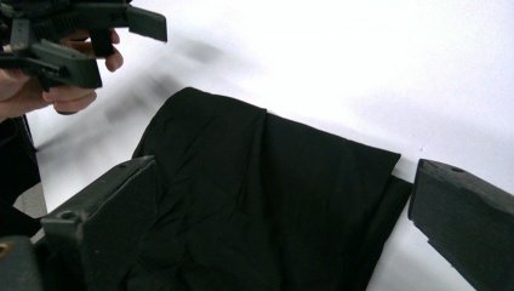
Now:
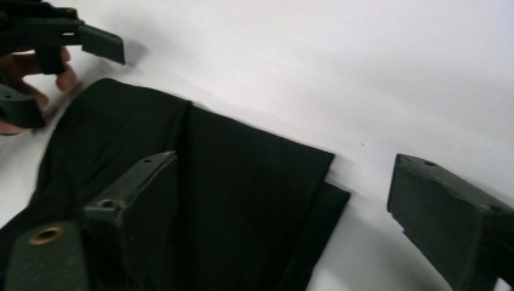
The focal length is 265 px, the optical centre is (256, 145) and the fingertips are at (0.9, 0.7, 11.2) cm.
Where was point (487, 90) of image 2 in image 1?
out of view
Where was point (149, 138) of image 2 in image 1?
[231, 138]
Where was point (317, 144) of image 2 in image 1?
[381, 148]
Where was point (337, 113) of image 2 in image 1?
[398, 124]
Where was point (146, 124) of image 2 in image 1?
[225, 125]
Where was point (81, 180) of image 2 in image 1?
[173, 168]
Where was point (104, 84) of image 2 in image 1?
[188, 91]
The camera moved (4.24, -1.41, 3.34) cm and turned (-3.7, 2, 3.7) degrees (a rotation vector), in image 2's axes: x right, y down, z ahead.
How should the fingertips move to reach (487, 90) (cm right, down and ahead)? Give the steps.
In image 1: out of view, so can't triangulate
Depth by eye ≈ 11.6 cm
Right of the camera ≈ 10.3 cm
Down from the camera ≈ -2.4 cm
Offset = (right, down, depth) - fingertips = (10.3, -2.4, 11.6) - (0.9, 0.7, 11.2) = (9.4, -3.1, 0.4) cm
Would the fingertips close on that exact spot? no
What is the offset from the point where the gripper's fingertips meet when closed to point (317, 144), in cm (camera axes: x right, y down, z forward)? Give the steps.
In image 1: (381, 148)
Lens distortion: small
Without the rotation = (381, 148) rotated by (3.7, -2, -3.7) degrees = (370, 123)
Disparity in x = 370 - 317 = 53 px
Pixels from centre = 370 - 256 = 114 px
Depth = (focal length · move right - pixels from centre · move ahead) / disparity = (265 · 4.24 - 114 · 3.34) / 53 = (1123.6 - 380.76) / 53 = 742.84 / 53 = 14.0 cm
Right of the camera = (x - centre x) · depth / focal length = (317 - 256) · 14.0 / 265 = 3.2 cm
Down from the camera = (y - centre y) · depth / focal length = (144 - 145) · 14.0 / 265 = -0.1 cm
Offset = (right, down, depth) - fingertips = (3.2, -0.1, 14.0) - (0.9, 0.7, 11.2) = (2.3, -0.8, 2.8) cm
Would the fingertips close on that exact spot? no
